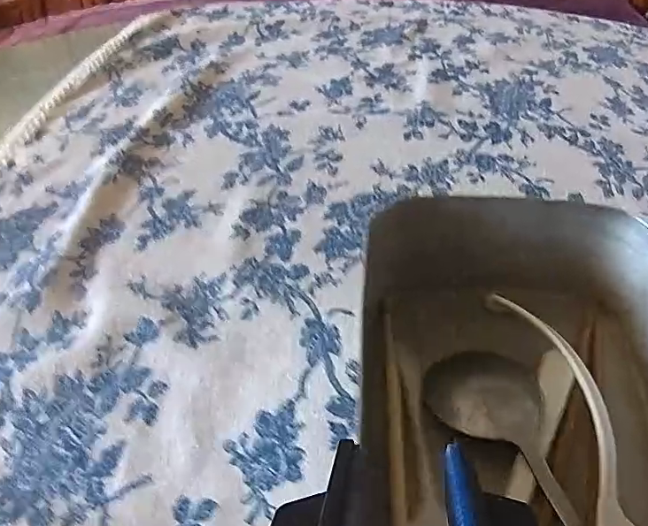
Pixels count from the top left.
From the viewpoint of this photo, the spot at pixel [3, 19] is 130cm away.
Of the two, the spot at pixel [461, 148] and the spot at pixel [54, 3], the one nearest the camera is the spot at pixel [461, 148].
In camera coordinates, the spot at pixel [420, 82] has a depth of 42cm.
